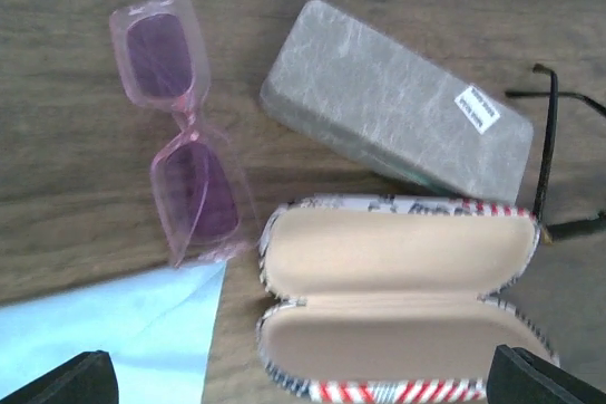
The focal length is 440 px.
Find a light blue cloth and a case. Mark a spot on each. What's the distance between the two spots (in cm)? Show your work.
Light blue cloth: at (152, 318), depth: about 22.4 cm
Case: at (389, 315), depth: about 25.4 cm
Gap in the image plane: about 12.8 cm
Depth gap = 25.4 - 22.4 = 3.0 cm
Total distance = sqrt(gap in the image plane^2 + depth gap^2) = sqrt(12.8^2 + 3.0^2) = 13.1 cm
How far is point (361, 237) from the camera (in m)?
0.23
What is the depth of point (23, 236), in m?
0.22
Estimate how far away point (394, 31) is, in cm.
29.7
